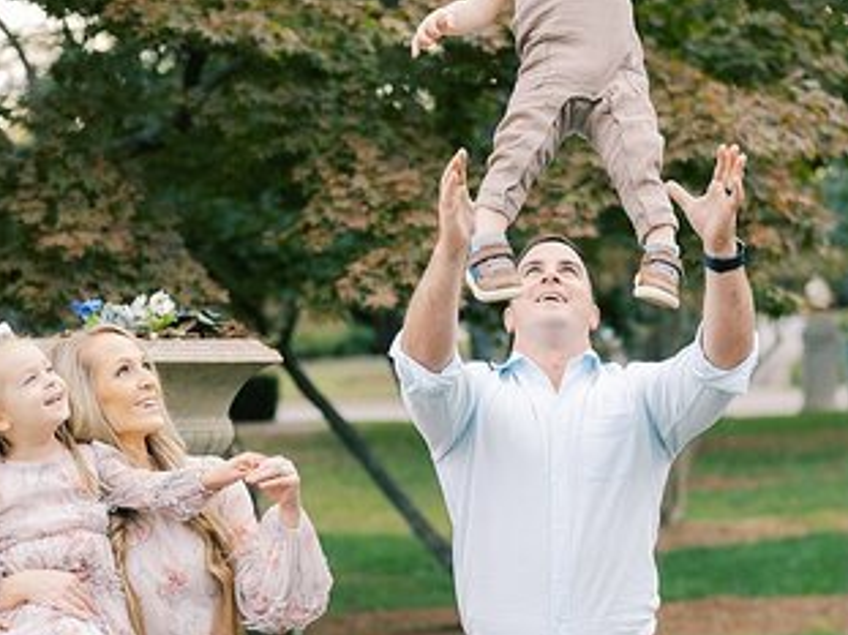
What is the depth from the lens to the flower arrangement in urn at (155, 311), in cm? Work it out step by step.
Edge pixels: (72, 315), (220, 313)
Real size across the line of sight ≈ 32.6 cm
Size in the image = sqrt((220 - 72)^2 + (315 - 313)^2) = 148 px
Focal length ≈ 2130 px
Distance = focal length * real size / size in the image = 2130 * 32.6 / 148 = 469.2 cm
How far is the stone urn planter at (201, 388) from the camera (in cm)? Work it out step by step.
Edge pixels: (146, 357), (280, 357)
Real size across the line of sight ≈ 30.3 cm
Size in the image = 280 - 146 = 134 px
Distance = focal length * real size / size in the image = 2130 * 30.3 / 134 = 481.6 cm
